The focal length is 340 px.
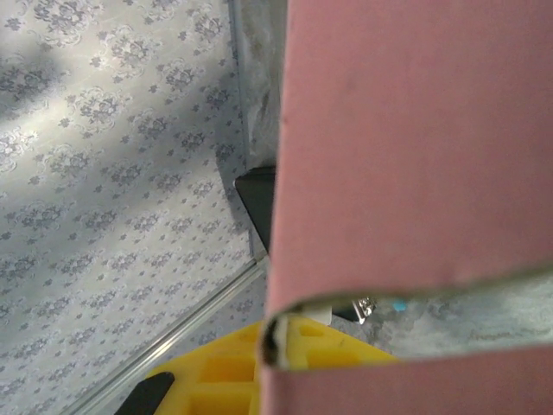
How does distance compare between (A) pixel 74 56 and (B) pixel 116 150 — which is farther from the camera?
(B) pixel 116 150

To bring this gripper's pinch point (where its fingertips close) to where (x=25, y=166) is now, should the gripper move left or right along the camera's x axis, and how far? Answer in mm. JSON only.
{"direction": "left", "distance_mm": 321}

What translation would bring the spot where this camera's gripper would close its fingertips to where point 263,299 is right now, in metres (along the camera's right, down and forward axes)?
(-0.039, 0.221, 0.850)

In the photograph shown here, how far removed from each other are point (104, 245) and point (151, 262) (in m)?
0.124

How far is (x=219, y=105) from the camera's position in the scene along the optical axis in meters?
0.602

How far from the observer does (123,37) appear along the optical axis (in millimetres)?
429

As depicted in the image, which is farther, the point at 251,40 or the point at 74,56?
the point at 251,40

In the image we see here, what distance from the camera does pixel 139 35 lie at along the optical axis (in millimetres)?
442

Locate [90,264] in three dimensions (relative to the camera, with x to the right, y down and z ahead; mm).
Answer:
(-322, 97, 575)

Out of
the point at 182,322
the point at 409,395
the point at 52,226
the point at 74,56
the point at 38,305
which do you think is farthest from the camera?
the point at 182,322

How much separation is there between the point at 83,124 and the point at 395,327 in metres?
0.615

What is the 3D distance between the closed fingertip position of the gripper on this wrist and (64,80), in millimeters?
449

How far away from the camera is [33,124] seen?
40.6 centimetres

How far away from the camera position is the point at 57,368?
645 millimetres

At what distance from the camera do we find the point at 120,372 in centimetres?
78.3

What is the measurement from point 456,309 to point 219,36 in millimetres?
552

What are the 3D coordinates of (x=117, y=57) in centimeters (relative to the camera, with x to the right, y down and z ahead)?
(-20.9, -19.6, 43.6)

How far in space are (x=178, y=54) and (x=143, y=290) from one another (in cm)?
47.9

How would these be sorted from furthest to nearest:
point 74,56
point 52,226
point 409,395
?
point 52,226
point 74,56
point 409,395

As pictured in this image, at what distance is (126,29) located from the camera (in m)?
0.427

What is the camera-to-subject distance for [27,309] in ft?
1.743

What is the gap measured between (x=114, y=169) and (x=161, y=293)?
0.353 metres

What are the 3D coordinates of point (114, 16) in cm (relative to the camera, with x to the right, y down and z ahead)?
(-20.0, -23.4, 41.0)

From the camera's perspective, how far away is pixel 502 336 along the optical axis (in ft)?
1.516

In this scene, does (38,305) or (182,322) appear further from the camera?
(182,322)

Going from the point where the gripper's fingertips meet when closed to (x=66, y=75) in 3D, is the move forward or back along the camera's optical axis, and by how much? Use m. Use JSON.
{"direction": "forward", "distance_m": 0.311}

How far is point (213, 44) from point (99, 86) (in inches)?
7.38
